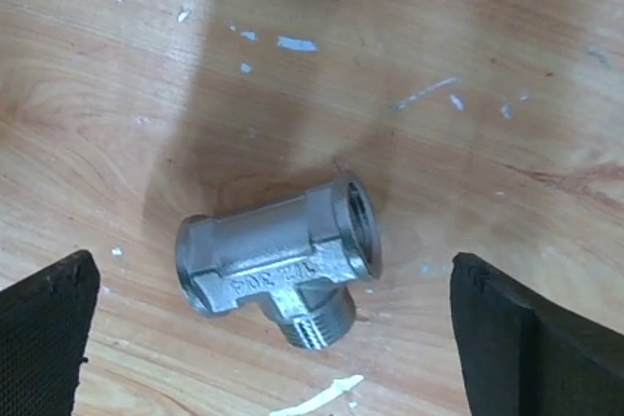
The fitting at pixel <277, 257> lies roughly 0.4 inches from the fingertips.
